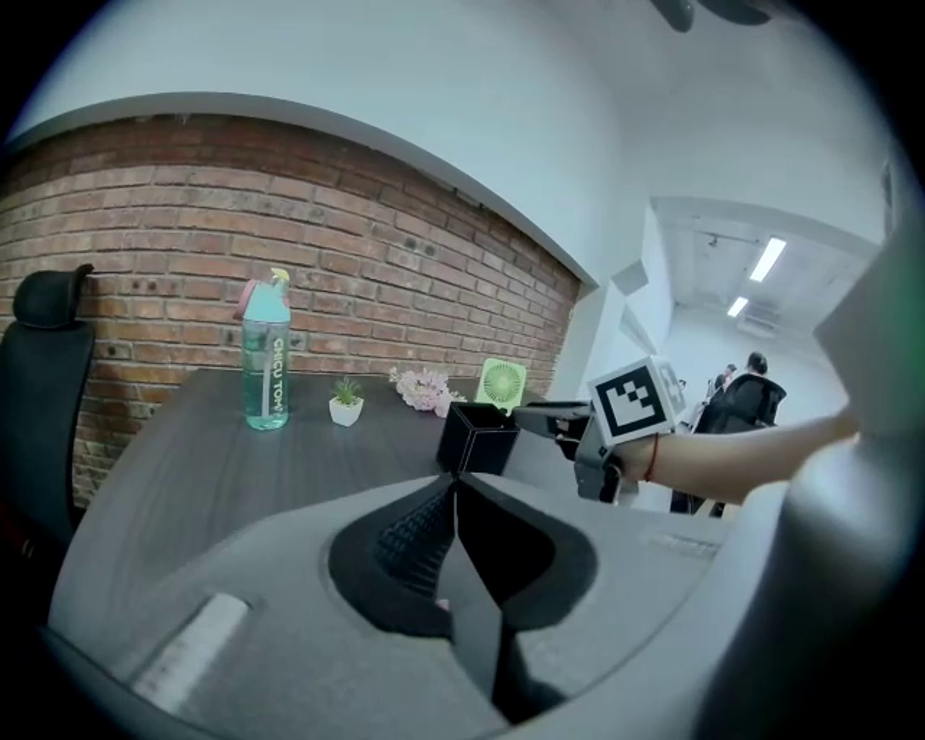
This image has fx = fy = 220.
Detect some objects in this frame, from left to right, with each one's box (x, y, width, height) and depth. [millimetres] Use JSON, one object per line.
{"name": "teal water bottle", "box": [236, 269, 55, 162], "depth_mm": 263}
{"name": "small potted plant", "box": [330, 377, 33, 49], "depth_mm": 401}
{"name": "pink flower bouquet", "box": [389, 367, 78, 51], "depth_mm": 544}
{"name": "green square fan", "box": [476, 358, 50, 55], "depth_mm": 642}

